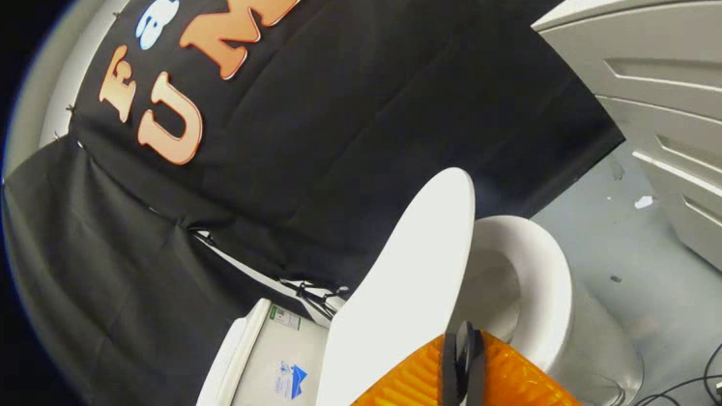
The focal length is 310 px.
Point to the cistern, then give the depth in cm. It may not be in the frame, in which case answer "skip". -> (x=264, y=386), 48.0 cm
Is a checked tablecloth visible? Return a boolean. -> false
